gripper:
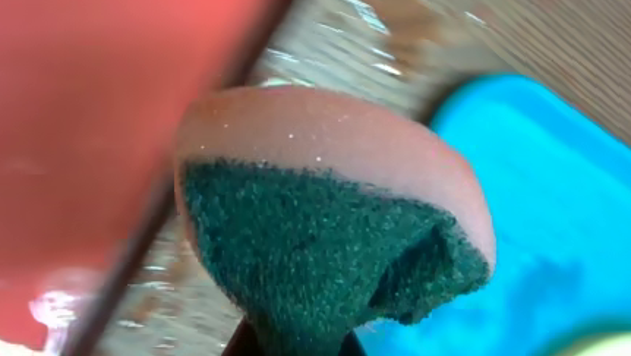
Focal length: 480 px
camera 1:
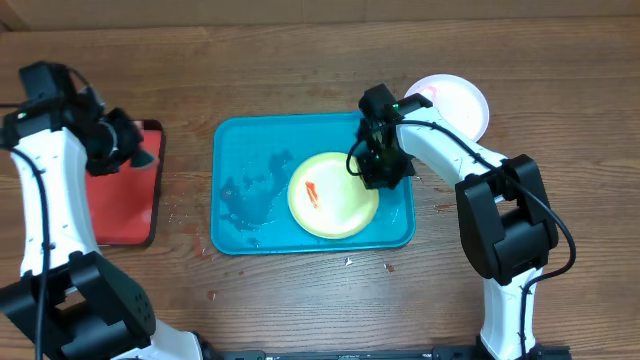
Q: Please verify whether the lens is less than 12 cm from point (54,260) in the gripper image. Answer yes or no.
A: No.
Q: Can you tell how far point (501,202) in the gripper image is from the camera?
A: 30.2 cm.
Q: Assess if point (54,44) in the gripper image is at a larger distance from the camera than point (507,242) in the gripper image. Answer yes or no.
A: No.
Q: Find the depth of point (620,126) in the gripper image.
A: 32.3 cm.
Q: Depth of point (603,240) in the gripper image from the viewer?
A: 33.6 cm.
